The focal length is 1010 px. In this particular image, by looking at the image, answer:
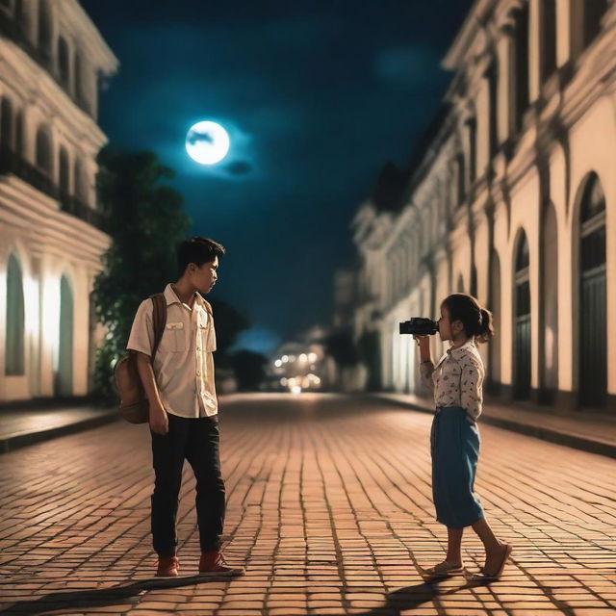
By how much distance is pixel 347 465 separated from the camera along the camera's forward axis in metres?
11.6

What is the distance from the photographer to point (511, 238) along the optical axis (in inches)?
1016

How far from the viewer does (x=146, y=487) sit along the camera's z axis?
950 cm

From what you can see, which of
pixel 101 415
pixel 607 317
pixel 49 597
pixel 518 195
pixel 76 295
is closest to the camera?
pixel 49 597

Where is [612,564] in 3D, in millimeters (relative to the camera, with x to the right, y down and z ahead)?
(1695, 1427, 5605)

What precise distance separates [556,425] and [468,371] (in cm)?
1091

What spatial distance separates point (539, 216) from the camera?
22.4 meters

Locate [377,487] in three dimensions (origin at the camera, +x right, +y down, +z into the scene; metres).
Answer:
(0.65, 1.68, 9.45)

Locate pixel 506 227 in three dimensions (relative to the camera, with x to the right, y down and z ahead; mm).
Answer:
(5189, -2098, 26297)

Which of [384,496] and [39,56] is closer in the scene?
[384,496]

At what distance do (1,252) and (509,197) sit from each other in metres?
12.8

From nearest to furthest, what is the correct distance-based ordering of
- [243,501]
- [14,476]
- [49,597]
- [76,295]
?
[49,597] → [243,501] → [14,476] → [76,295]

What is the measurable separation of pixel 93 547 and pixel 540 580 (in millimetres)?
2766

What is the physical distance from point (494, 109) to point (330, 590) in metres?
26.1

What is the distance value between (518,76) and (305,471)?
1786 cm

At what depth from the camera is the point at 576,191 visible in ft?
64.1

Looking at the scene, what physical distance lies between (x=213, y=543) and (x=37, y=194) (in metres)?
21.2

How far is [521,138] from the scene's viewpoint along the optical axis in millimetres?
24359

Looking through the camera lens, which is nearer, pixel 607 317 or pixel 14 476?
pixel 14 476

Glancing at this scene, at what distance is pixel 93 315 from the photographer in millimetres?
33469

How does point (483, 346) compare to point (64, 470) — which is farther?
point (483, 346)

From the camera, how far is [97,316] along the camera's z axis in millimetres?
26625

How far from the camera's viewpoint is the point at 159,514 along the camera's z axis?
5.31 meters
